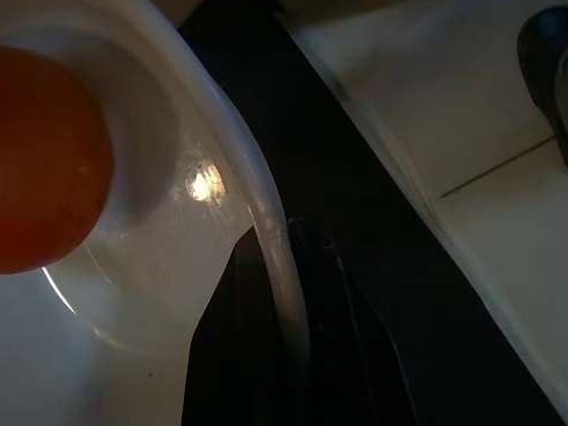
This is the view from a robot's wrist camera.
Query: Let me know the depth of the point at (x=256, y=162).
Options: 3cm | 1cm | 2cm | 7cm
Result: 7cm
Query: please estimate depth for the white bowl at pixel (x=226, y=146)
Options: 4cm | 3cm | 11cm | 7cm
Result: 7cm
Query: Guess how far the point at (x=504, y=140) is from the lens.
Options: 42cm | 61cm
Result: 61cm
Query: Give an estimate of the distance between the point at (x=504, y=140) and the white bowl at pixel (x=226, y=146).
Options: 197cm | 352cm | 110cm | 61cm
Result: 61cm
Query: The point at (x=206, y=354) or the point at (x=407, y=211): which one is farther away from the camera?
Options: the point at (x=407, y=211) | the point at (x=206, y=354)
Result: the point at (x=407, y=211)
Query: Depth of the point at (x=228, y=311) from the viewer?
Options: 2cm | 7cm | 15cm | 4cm
Result: 7cm
Query: Tell me the distance from the camera to the point at (x=257, y=192).
Options: 22cm | 40cm | 12cm | 7cm
Result: 7cm
